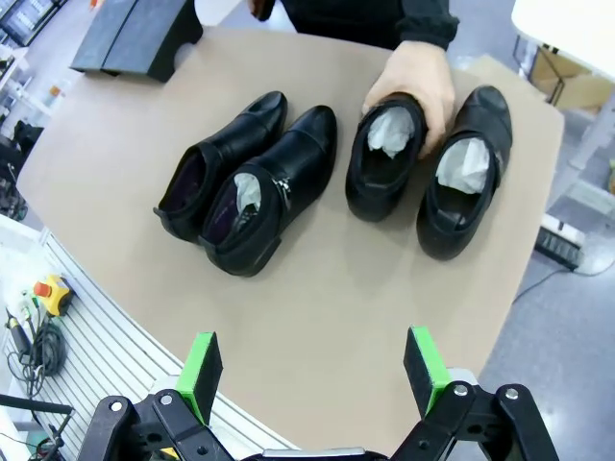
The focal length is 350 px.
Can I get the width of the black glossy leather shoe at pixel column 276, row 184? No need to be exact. Approx. 4 inches.
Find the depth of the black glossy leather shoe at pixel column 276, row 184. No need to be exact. Approx. 16 inches.
